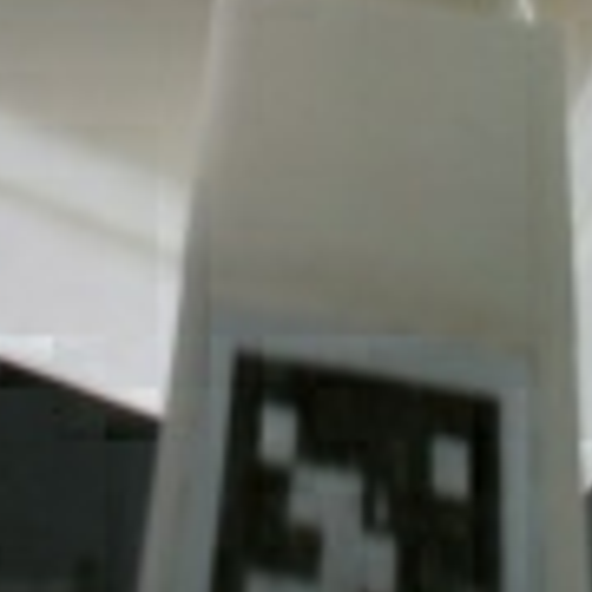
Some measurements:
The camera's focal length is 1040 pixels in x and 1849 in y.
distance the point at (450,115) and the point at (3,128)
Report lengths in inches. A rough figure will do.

roughly 2 inches

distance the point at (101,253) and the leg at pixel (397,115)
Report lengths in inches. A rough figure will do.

roughly 2 inches

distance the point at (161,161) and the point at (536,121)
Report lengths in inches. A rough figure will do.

roughly 2 inches

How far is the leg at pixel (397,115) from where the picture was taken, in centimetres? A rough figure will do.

Somewhere near 8 centimetres.

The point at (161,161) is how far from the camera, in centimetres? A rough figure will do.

12 centimetres or so.

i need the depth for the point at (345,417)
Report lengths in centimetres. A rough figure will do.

Its depth is about 7 centimetres.

